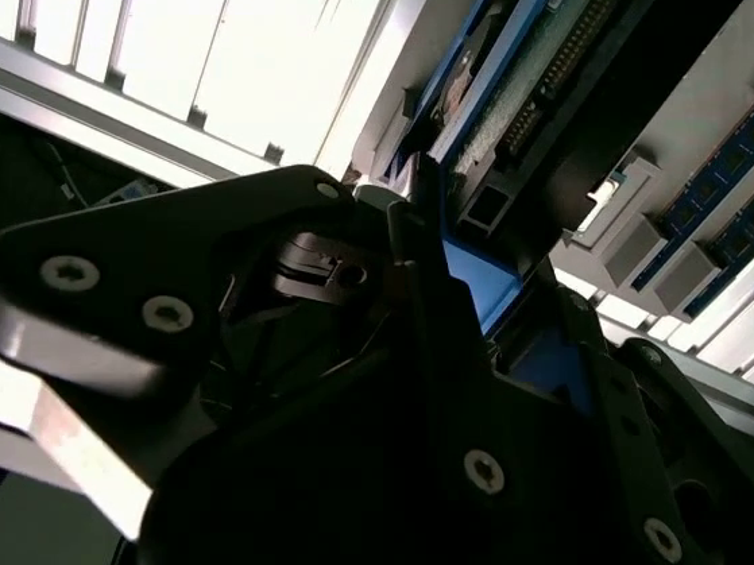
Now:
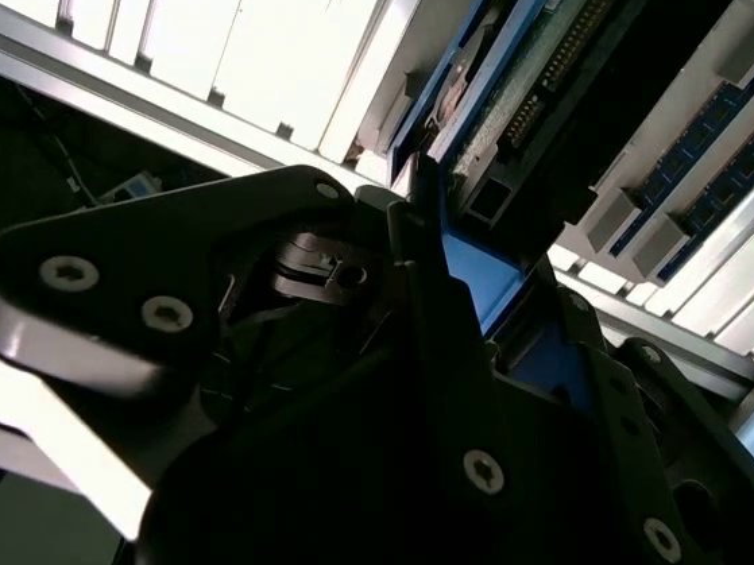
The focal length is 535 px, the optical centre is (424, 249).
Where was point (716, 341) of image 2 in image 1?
[745, 378]
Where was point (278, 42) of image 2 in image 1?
[265, 56]
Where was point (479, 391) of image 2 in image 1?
on the gripper
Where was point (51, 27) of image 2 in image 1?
[11, 40]
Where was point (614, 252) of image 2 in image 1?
[637, 286]
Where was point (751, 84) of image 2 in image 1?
out of view
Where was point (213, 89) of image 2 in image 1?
[194, 108]
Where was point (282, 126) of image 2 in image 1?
[271, 147]
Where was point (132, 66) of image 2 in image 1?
[103, 84]
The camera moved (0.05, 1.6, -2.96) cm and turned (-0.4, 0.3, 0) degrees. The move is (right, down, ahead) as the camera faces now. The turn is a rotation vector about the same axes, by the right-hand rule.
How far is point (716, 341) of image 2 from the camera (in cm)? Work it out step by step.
Match in image 1: (745, 378)
Lens distortion: small
With the camera's turn undone = (745, 378) rotated by (0.4, -0.3, 0) degrees = (741, 374)
Shift in y = 374 − 341 = 33 px
Pixels from centre = 374 − 249 = 125 px
Depth = (focal length × move down − pixels from centre × move ahead) / shift = (535 × 1.6 − 125 × (-2.96)) / 33 = (856 − (-370)) / 33 = 1226 / 33 = 37.2 cm
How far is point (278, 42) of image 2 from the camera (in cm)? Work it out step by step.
Match in image 1: (265, 56)
Lens distortion: small
With the camera's turn undone = (265, 56) rotated by (0.4, -0.3, 0) degrees = (262, 51)
Shift in x = 262 − 278 = -16 px
Pixels from centre = 262 − 424 = -162 px
Depth = (focal length × move right − pixels from centre × move ahead) / shift = (535 × 0.05 − (-162) × (-2.96)) / (-16) = (26.75 − 479.52) / (-16) = -452.77 / (-16) = 28.3 cm
